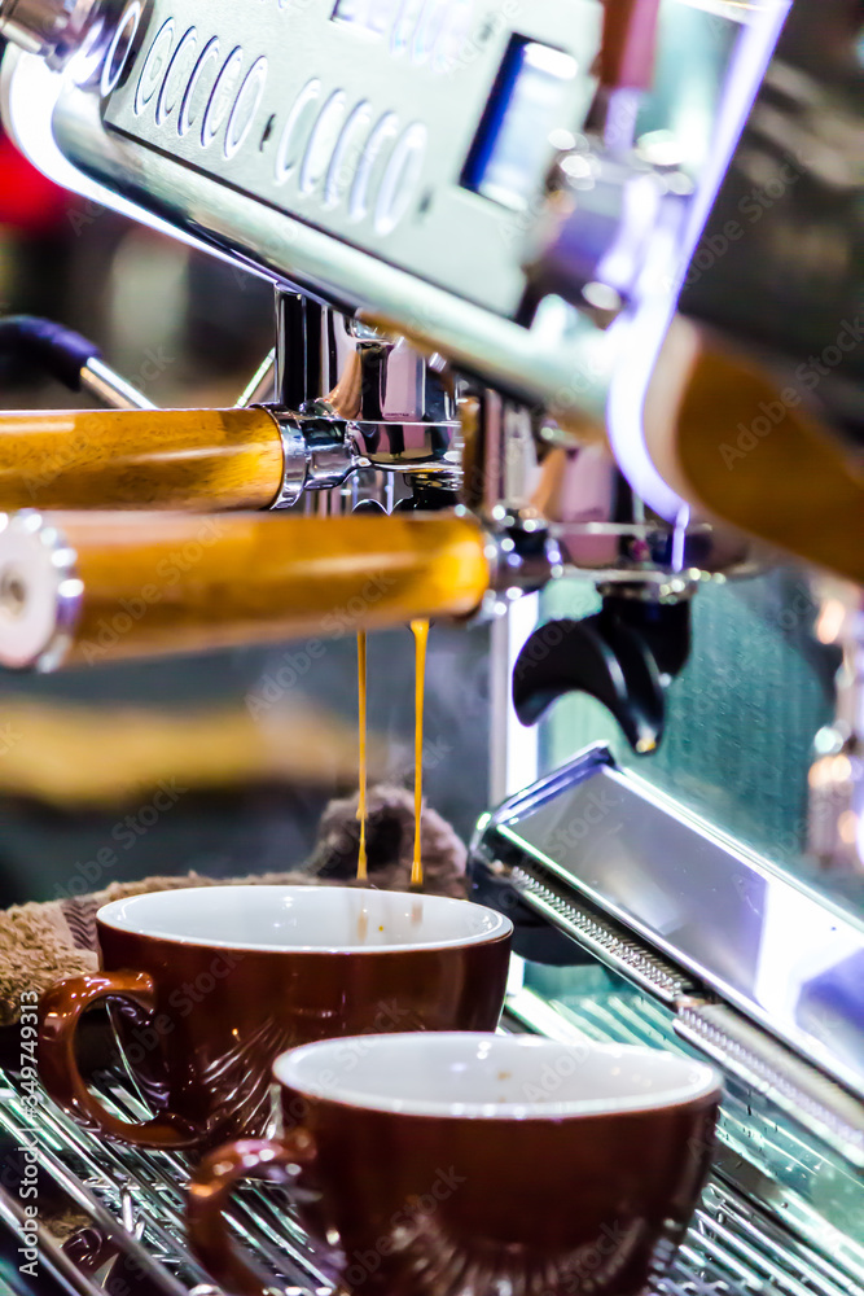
Q1. Compute the depth of the cup handle at pixel (x=66, y=1065) in camera coordinates.
[A] 938 millimeters
[B] 1575 millimeters
[C] 559 millimeters
A1. [C] 559 millimeters

Q2. I'm wondering how far the cup handle at pixel (x=66, y=1065) is from the brown ceramic cup at pixel (x=261, y=995).
[A] 49 millimeters
[B] 132 millimeters
[C] 215 millimeters
[D] 81 millimeters
A2. [A] 49 millimeters

Q3. Need the farther of the surface at (x=807, y=953) and the brown ceramic cup at pixel (x=261, y=995) from the camera.
[A] the brown ceramic cup at pixel (x=261, y=995)
[B] the surface at (x=807, y=953)
A3. [B] the surface at (x=807, y=953)

Q4. Tell me how far into the scene the surface at (x=625, y=528) sits, measured from the camera.
[A] 479 millimeters
[B] 2416 millimeters
[C] 822 millimeters
[D] 1409 millimeters
A4. [A] 479 millimeters

Q5. If you measured from the camera, would the surface at (x=185, y=160) or the surface at (x=271, y=604) be closer?
[A] the surface at (x=185, y=160)
[B] the surface at (x=271, y=604)
A5. [B] the surface at (x=271, y=604)

